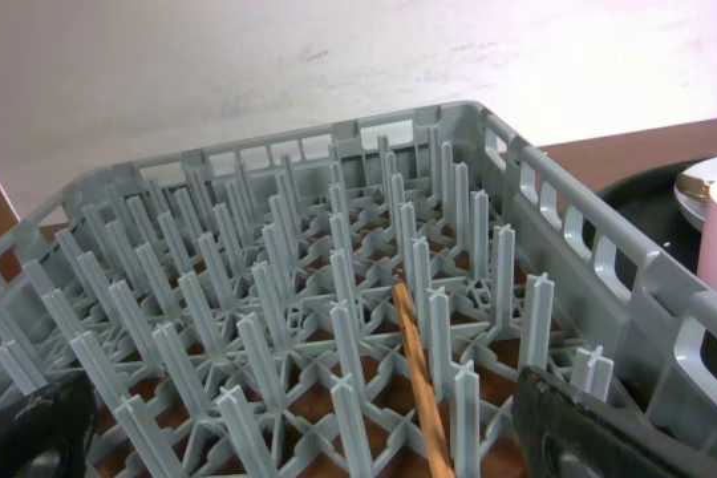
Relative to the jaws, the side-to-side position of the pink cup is 252 mm right.
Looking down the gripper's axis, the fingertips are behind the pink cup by 165 mm.
